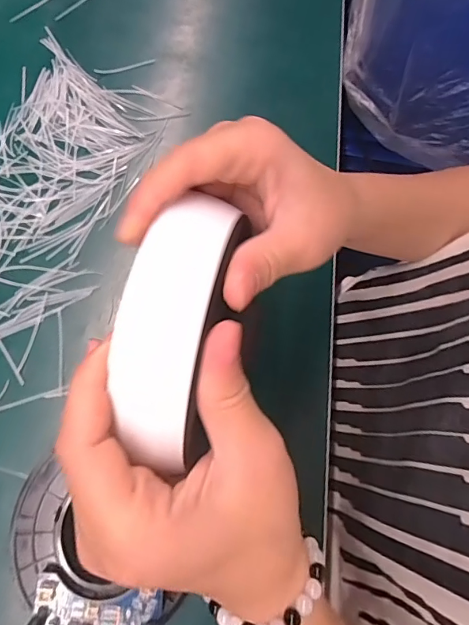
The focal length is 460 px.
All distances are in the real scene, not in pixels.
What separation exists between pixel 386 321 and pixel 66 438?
283 mm

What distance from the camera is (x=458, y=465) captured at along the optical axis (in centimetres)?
25.9

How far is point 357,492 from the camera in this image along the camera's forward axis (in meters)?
0.379

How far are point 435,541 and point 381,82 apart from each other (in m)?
0.365

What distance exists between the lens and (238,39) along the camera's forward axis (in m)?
0.375

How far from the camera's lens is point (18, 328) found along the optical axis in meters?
0.312

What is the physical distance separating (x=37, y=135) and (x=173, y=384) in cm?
26.9

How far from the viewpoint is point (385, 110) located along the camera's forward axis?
437 millimetres

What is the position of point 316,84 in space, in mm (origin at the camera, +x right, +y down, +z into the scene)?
(73, -203, 378)

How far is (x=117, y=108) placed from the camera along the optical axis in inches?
13.73

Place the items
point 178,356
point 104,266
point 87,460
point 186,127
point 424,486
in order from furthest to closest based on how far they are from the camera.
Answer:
point 186,127
point 104,266
point 424,486
point 178,356
point 87,460

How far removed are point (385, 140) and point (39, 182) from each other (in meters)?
0.322

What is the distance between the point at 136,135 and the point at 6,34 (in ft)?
0.527

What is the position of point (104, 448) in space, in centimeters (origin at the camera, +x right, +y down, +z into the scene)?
(-4.0, 3.8, 15.0)

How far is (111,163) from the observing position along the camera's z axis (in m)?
0.337

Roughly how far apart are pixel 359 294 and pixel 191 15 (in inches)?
11.37

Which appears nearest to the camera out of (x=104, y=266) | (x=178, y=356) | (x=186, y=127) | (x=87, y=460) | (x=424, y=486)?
(x=87, y=460)

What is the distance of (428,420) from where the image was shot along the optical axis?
0.289 metres

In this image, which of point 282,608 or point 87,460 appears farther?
point 282,608

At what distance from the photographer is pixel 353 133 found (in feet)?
1.739

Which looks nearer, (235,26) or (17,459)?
(17,459)

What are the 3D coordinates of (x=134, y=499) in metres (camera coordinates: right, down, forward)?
(-0.030, 0.052, 0.151)

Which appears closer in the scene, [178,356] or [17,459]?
[178,356]
